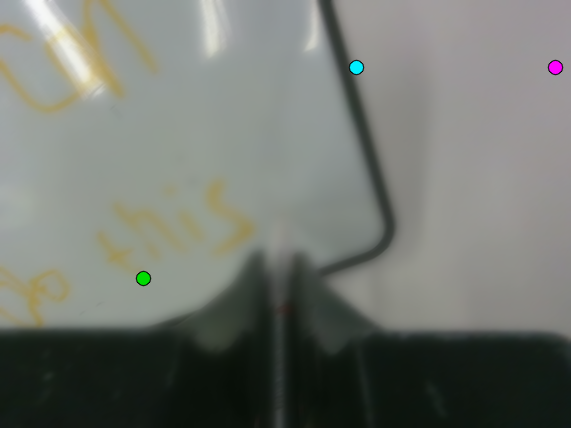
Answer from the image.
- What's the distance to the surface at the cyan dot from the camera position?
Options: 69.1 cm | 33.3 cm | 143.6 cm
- 33.3 cm
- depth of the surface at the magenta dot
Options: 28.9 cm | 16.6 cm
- 28.9 cm
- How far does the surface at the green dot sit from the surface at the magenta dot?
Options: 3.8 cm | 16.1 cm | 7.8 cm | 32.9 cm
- 32.9 cm
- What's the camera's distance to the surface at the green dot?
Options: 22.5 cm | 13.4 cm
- 22.5 cm
